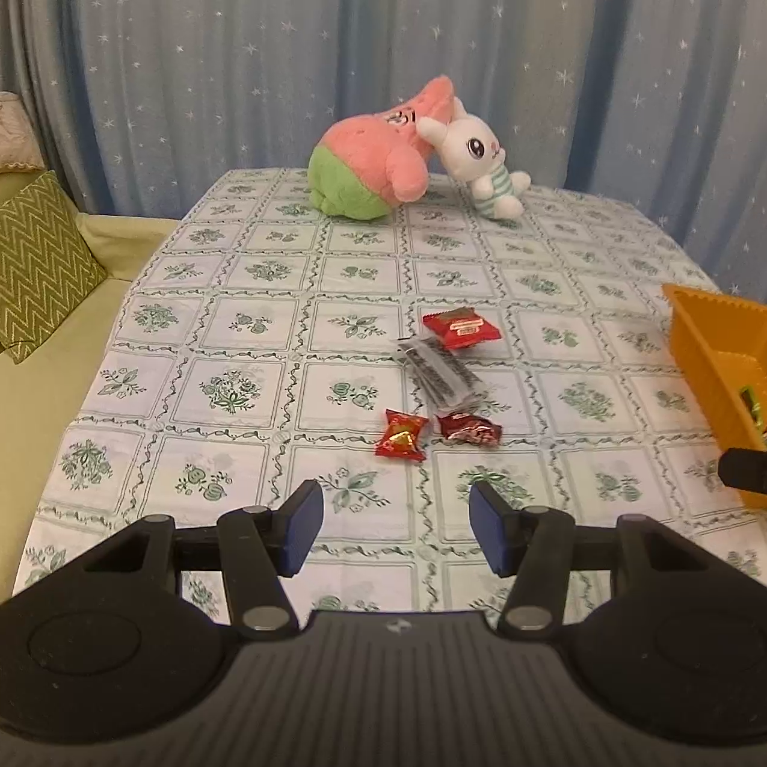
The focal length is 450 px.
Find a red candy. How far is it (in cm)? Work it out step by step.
Pixel: (402, 438)
Edges: (399, 458), (406, 414)
Size in pixels = √((406 - 399)² + (458 - 414)²) = 45 px
Actual size ≈ 3.3 cm
Distance from the camera = focal length × actual size / size in pixels = 450 × 3.3 / 45 = 33.0 cm
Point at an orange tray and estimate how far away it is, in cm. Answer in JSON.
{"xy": [729, 343], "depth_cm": 43.9}
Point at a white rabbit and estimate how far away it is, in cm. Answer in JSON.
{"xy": [468, 148], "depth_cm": 53.1}
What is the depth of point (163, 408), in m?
0.327
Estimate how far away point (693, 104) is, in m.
0.646
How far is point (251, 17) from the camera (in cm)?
66.3
